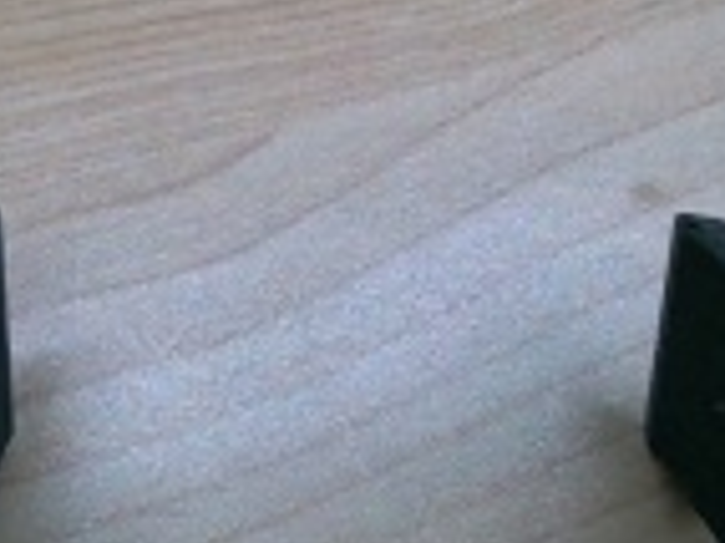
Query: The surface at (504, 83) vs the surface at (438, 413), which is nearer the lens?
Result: the surface at (438, 413)
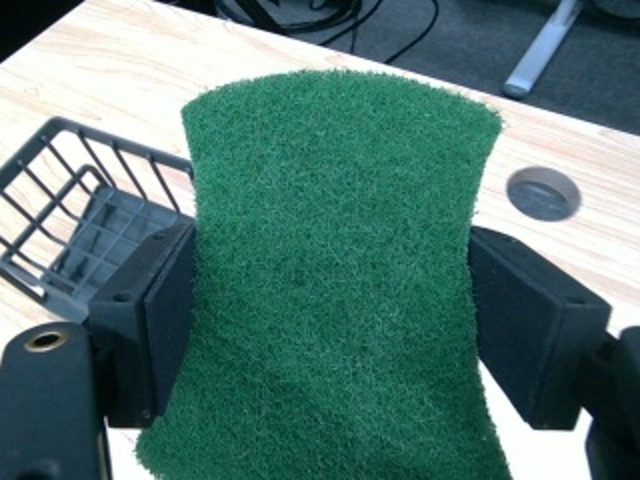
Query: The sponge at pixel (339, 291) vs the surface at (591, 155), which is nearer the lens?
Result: the sponge at pixel (339, 291)
